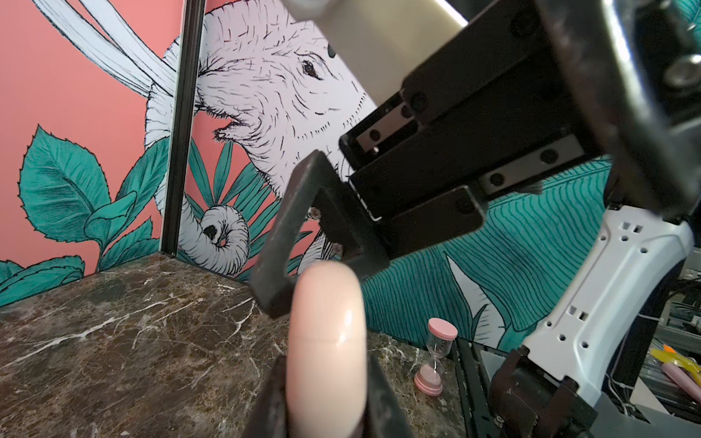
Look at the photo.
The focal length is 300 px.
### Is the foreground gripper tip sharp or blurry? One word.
Blurry

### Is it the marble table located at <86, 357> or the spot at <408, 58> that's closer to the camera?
the spot at <408, 58>

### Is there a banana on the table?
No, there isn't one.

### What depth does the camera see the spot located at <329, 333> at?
~3.0 inches

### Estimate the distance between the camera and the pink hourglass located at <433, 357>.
~20.3 inches

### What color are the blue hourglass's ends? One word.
Pink

